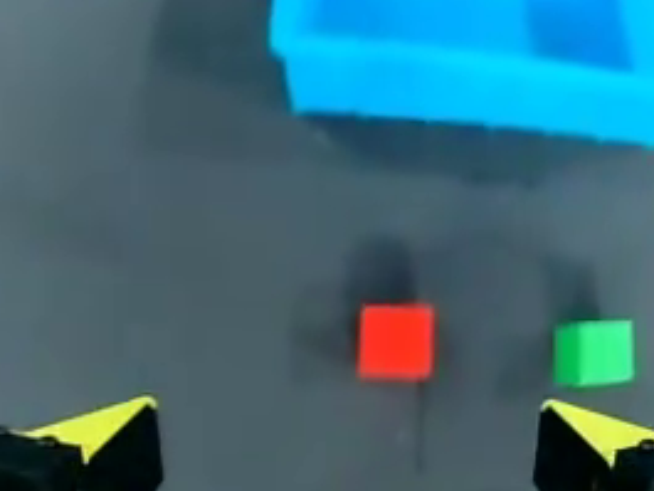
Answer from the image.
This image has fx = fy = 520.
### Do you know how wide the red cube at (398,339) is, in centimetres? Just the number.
3.3

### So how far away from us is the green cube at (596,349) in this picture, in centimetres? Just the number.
21.9

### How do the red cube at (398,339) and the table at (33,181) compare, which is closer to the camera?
red cube

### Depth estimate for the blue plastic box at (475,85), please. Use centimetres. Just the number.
23.4

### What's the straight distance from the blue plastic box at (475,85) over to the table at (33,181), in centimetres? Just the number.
24.8

